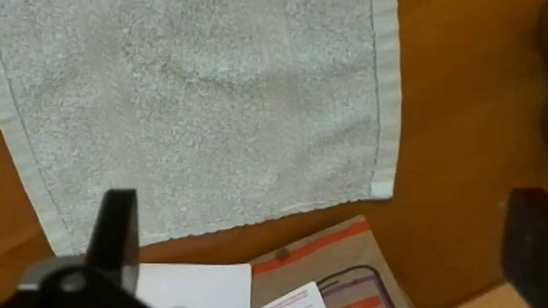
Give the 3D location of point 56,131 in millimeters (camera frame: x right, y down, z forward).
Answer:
(-125, -13, 379)

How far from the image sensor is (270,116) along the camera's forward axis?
15.94 inches

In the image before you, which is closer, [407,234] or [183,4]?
[183,4]

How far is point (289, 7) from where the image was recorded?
374 mm

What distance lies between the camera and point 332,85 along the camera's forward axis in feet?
1.328

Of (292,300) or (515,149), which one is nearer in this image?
(292,300)

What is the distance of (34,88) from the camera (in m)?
0.363

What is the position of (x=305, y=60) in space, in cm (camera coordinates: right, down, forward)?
(1.7, -5.4, 39.2)

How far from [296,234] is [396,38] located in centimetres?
14.3

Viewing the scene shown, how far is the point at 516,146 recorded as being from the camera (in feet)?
1.508

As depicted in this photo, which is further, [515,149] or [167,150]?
[515,149]

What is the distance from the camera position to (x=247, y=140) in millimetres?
409

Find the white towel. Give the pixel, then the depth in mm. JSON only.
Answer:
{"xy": [191, 24], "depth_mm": 367}

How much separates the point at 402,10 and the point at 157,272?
0.724 ft

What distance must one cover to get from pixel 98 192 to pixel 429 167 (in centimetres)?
21.1

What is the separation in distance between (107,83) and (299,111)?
4.49 inches

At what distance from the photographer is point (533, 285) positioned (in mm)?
154

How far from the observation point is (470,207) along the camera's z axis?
0.476 m
